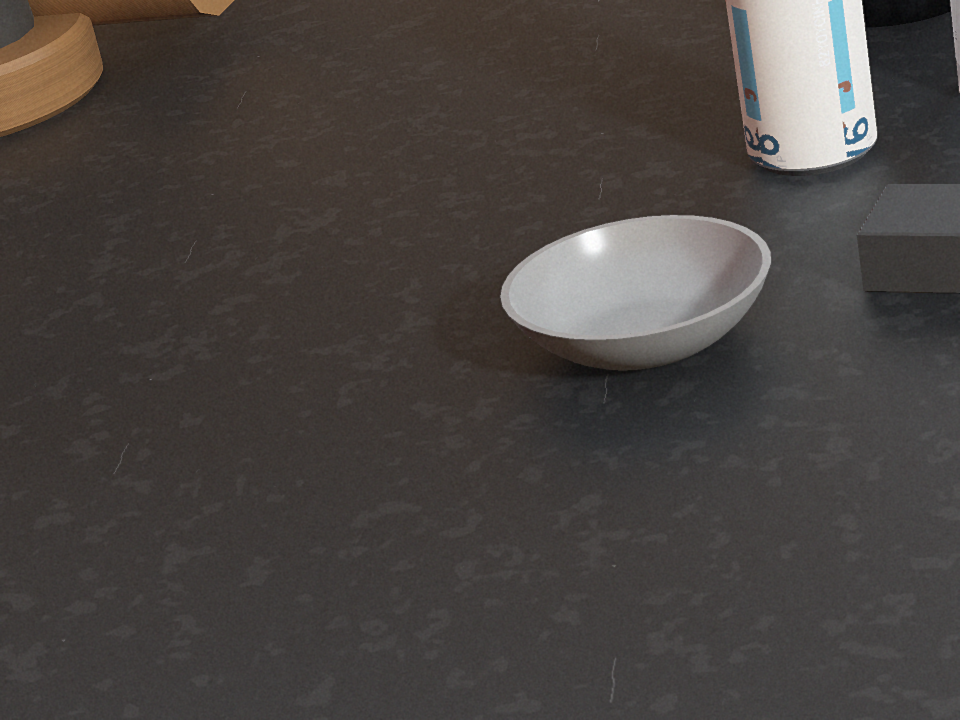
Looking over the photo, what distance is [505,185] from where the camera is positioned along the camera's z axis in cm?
101.4

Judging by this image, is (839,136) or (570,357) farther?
(839,136)

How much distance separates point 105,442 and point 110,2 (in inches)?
15.85

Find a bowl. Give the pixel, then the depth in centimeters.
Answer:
(638, 290), 88.8 centimeters

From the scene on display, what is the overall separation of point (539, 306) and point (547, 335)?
0.049 metres

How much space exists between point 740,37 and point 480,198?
132 mm

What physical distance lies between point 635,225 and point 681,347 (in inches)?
3.40

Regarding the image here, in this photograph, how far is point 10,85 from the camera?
1.173m

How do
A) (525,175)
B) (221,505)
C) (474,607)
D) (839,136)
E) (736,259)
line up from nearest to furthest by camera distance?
(474,607) < (221,505) < (736,259) < (839,136) < (525,175)

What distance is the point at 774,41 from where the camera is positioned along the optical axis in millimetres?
938

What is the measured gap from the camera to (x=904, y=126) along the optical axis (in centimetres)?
99.2

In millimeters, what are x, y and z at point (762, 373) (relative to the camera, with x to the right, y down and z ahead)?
(97, 5, 826)

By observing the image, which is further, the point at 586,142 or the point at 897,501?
the point at 586,142

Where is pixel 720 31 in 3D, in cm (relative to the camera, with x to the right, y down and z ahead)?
(11.3, -15.5, 113.1)

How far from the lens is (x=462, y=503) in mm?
785

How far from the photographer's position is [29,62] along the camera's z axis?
1.176 m

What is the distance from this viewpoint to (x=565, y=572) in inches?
29.01

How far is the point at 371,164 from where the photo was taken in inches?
41.83
